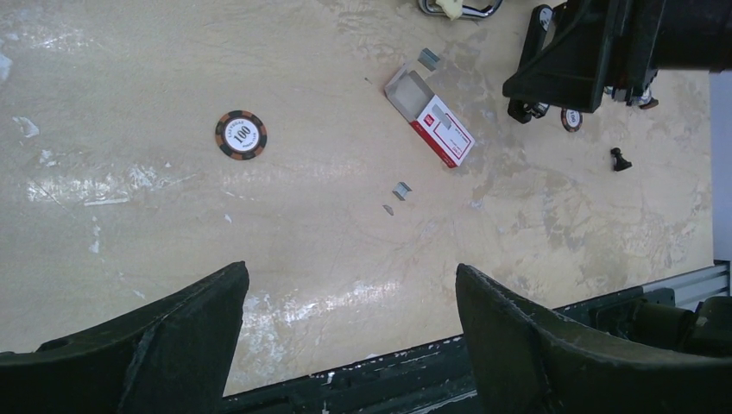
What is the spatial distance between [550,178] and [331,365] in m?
0.343

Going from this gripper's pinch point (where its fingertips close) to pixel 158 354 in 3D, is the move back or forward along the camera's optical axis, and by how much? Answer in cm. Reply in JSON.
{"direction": "back", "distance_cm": 6.5}

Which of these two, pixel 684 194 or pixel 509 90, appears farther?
pixel 684 194

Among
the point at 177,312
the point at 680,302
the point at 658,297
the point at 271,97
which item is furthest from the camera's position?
the point at 680,302

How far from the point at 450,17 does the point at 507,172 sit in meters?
0.180

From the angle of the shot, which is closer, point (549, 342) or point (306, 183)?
point (549, 342)

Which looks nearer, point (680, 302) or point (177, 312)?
point (177, 312)

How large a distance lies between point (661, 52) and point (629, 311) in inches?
16.07

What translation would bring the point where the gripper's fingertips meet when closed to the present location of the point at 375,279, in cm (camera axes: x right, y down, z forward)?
(1.2, 4.2, 20.7)

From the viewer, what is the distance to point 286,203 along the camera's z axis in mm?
317

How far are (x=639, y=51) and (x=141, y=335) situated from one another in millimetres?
308

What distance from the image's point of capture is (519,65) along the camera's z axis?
0.441m

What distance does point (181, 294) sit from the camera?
10.6 centimetres

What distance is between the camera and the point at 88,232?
0.836 feet

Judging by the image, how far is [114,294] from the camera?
10.30 inches

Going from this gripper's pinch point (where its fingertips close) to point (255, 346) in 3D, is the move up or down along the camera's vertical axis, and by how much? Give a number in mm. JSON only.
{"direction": "down", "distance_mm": 88}

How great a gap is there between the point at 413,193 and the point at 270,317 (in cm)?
17.7

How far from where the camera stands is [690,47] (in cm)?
23.4

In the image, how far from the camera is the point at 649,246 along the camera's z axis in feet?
1.872

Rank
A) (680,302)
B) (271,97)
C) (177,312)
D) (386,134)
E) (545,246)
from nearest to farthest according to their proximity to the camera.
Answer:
(177,312)
(271,97)
(386,134)
(545,246)
(680,302)

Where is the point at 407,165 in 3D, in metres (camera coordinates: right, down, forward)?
(0.035, -0.045, 0.371)

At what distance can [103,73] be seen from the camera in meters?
0.258

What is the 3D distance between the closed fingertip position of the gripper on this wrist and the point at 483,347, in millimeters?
58

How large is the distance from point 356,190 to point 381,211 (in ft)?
0.109

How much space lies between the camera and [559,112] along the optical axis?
475 mm

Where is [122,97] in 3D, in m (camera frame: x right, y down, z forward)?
(-0.179, -0.081, 0.263)

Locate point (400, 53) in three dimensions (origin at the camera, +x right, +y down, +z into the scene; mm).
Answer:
(28, -156, 367)
